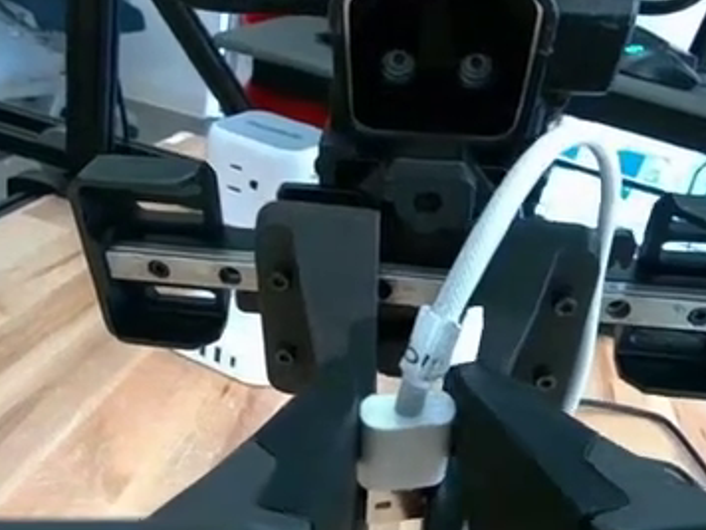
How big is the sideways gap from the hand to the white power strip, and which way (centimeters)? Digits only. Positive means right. -5.9
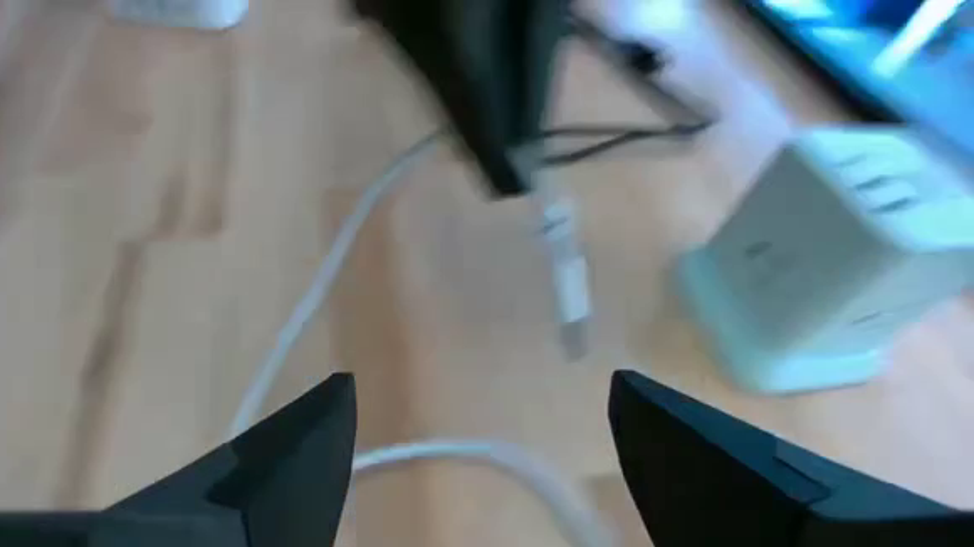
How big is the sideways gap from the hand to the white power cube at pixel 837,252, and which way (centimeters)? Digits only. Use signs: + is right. 13.6
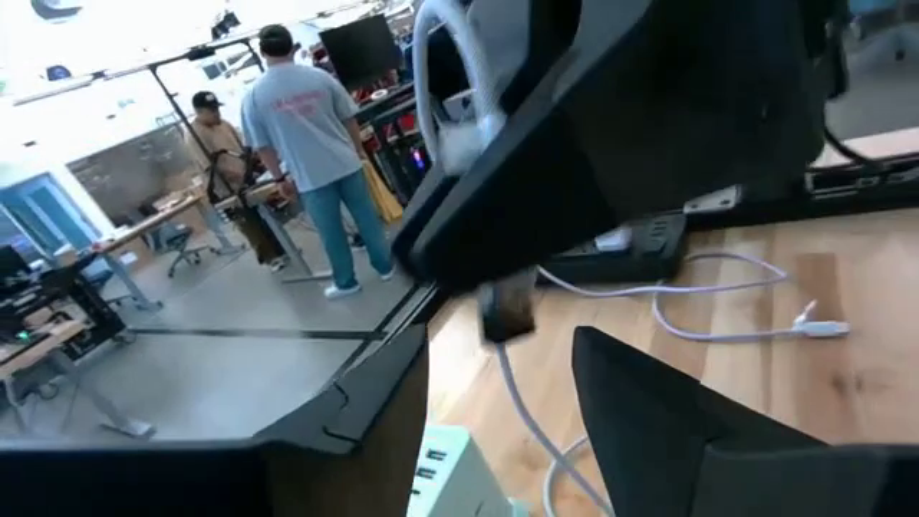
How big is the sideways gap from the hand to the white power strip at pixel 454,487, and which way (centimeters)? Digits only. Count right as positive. -1.5
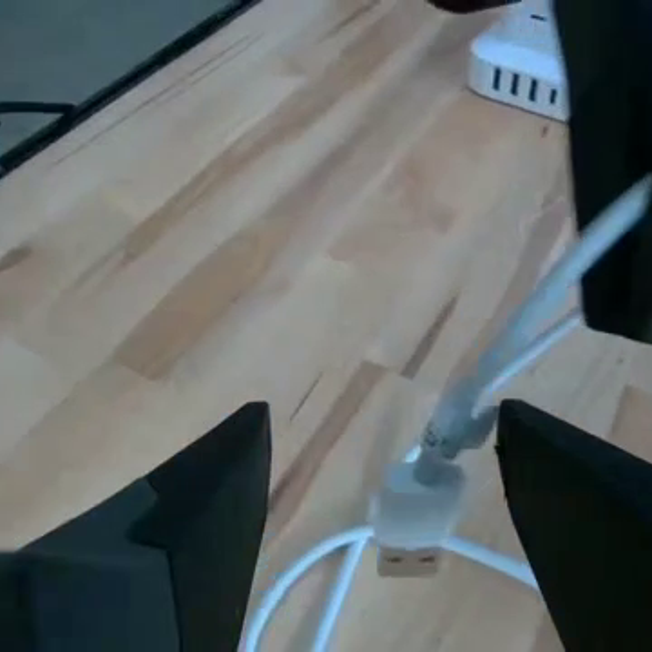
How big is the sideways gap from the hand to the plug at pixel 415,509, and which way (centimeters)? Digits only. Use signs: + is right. 0.4
